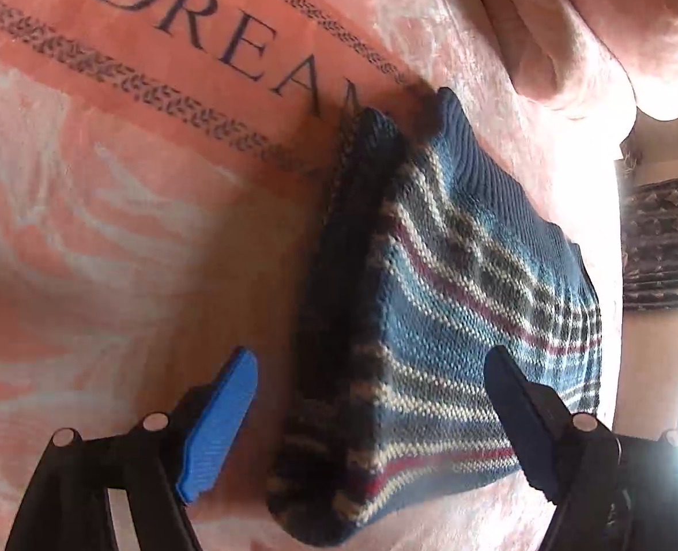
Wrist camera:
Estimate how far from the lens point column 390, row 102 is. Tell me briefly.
Approximately 22.9 centimetres.
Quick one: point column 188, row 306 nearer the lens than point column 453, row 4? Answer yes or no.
yes
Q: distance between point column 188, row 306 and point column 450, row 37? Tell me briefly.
approx 35.2 centimetres
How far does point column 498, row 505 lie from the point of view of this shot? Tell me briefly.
About 29.4 centimetres from the camera.
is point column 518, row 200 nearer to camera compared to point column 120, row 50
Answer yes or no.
no
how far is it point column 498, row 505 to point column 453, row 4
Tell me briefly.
Straight line: 57.6 centimetres.
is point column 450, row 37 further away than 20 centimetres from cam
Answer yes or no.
yes
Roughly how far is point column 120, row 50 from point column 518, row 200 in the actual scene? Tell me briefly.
About 33.0 centimetres apart.
